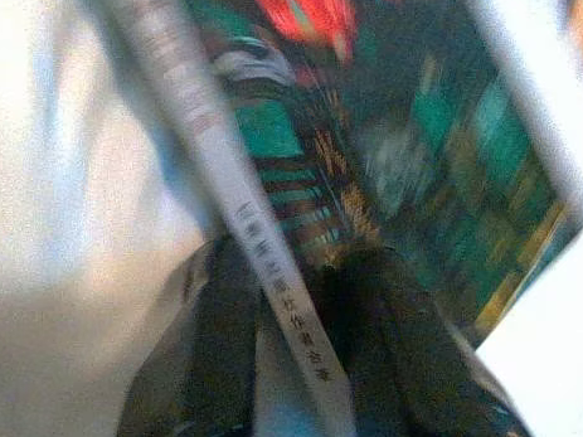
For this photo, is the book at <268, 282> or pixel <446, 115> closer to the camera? the book at <268, 282>
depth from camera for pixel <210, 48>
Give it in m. 0.093 m
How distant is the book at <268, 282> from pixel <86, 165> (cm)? 3.9 cm
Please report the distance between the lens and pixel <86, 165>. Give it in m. 0.091 m
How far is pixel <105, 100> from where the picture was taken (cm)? 9.4 cm
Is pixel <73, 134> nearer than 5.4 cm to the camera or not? no
